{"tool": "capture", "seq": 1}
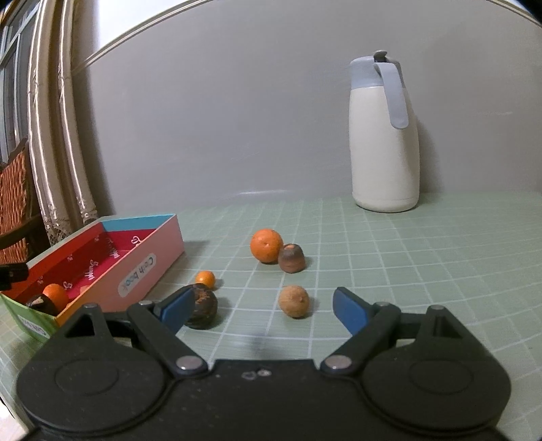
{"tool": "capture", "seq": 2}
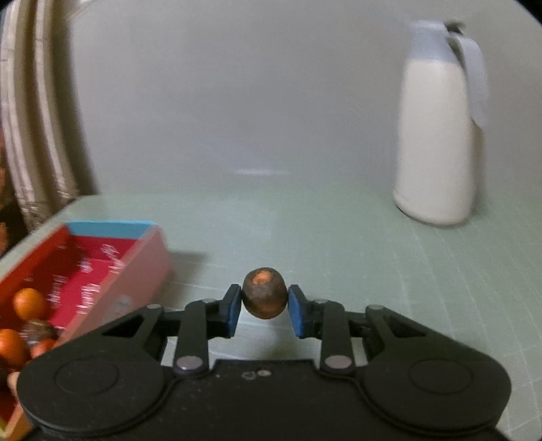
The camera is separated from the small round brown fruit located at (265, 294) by 12.3 centimetres.
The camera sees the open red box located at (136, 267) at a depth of 19.0 centimetres.
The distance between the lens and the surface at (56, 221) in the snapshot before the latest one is 60.3 centimetres.
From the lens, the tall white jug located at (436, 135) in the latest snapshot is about 23.3 centimetres away.
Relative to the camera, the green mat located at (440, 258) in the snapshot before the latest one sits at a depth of 24.8 centimetres.
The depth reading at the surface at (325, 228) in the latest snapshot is 30.7 centimetres.
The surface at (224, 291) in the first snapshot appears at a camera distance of 26.2 centimetres.
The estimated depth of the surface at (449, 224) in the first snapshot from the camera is 32.1 centimetres.
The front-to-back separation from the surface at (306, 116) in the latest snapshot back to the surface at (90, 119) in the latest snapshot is 10.7 centimetres.
